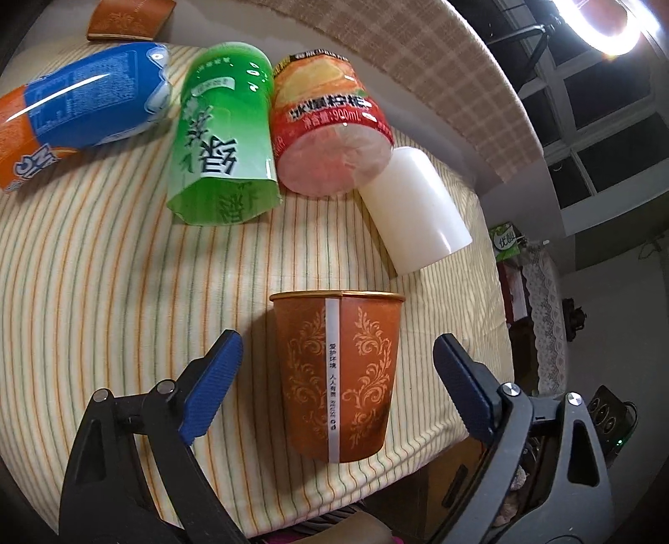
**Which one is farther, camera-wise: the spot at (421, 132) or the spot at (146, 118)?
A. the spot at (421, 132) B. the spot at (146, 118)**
A.

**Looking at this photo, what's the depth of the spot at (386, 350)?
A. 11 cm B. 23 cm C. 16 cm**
A.

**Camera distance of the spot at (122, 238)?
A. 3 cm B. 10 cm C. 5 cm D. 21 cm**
B.

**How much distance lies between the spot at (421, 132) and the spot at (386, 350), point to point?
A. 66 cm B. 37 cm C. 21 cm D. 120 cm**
B.

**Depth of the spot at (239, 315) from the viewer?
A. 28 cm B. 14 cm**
B.

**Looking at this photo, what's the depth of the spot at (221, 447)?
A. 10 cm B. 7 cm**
A.

